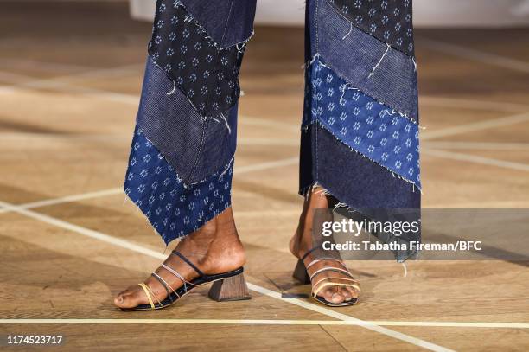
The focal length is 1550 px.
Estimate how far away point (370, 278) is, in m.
2.974
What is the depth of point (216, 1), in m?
2.700
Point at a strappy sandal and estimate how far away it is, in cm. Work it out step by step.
Pixel: (217, 291)
Edge pixels: (118, 308), (245, 280)
Size in the image = √((245 − 118)² + (308 − 280)²) = 130 px
Physical size ≈ 23.6 cm
Distance = focal length × physical size / size in the image = 1550 × 23.6 / 130 = 281.4 cm
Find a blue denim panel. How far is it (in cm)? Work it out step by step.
Pixel: (363, 123)
Edge pixels: (308, 77), (419, 167)
Size in the image = √((419 − 308)² + (167 − 77)²) = 143 px
Physical size ≈ 26.4 cm
Distance = focal length × physical size / size in the image = 1550 × 26.4 / 143 = 286.2 cm
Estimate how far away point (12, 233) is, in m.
3.262
